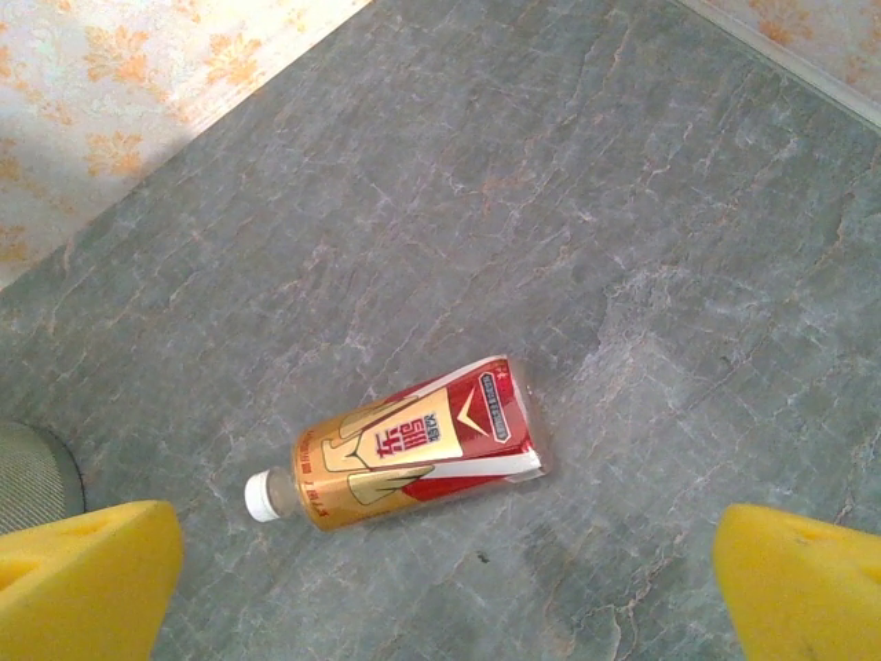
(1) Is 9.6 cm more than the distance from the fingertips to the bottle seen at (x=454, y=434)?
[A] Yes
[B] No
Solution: B
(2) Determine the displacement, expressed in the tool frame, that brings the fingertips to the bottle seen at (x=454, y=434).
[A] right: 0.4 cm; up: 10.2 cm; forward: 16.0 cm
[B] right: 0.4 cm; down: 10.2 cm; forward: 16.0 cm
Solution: B
